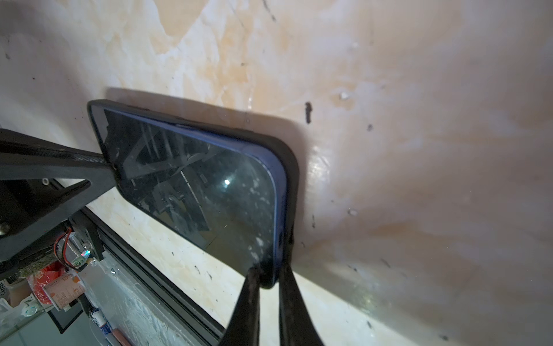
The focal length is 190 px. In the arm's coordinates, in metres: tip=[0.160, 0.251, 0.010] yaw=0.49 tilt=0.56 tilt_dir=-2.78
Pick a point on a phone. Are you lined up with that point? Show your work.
Phone: pixel (212, 179)
Spot straight below the gripper: (265, 275)
Gap right in the picture: about -0.025 m
Gap up in the picture: about 0.044 m
Picture right, in the arm's axes = (cos(yaw), sin(yaw)) = (cos(0.49), sin(0.49)) = (0.882, 0.471)
Picture up, in the arm's axes = (-sin(yaw), cos(yaw)) = (-0.471, 0.882)
Move = gap right * picture right + gap up * picture up = -0.025 * (0.882, 0.471) + 0.044 * (-0.471, 0.882) = (-0.043, 0.027) m
New position = tip + move = (0.160, 0.251) + (-0.043, 0.027) = (0.117, 0.278) m
Distance to move = sqrt((-0.043)^2 + 0.027^2) = 0.051 m
Lined up (within 0.02 m)? 0.051 >= 0.02, so no
